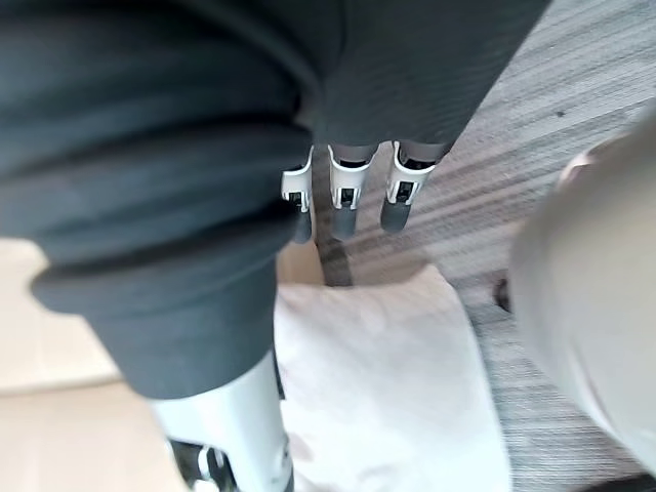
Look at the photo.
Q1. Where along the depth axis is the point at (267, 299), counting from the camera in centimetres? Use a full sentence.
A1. The camera's distance to the point at (267, 299) comes out to 6.5 cm.

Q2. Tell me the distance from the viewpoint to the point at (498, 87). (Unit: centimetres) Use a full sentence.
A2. The point at (498, 87) is at a depth of 53.2 cm.

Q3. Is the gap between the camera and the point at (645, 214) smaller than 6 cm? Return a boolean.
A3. false

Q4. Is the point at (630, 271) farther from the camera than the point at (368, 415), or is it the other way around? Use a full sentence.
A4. Depth comparison of the point at (630, 271) and the point at (368, 415): the farther is the point at (368, 415).

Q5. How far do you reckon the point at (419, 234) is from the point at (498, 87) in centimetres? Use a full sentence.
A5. Going straight from the point at (419, 234) to the point at (498, 87) covers 28.2 cm.

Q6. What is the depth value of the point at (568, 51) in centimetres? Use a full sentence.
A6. In this image, the depth of the point at (568, 51) is roughly 48.7 cm.

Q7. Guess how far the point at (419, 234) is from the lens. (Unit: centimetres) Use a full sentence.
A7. The point at (419, 234) has a depth from the camera of 57.1 cm.

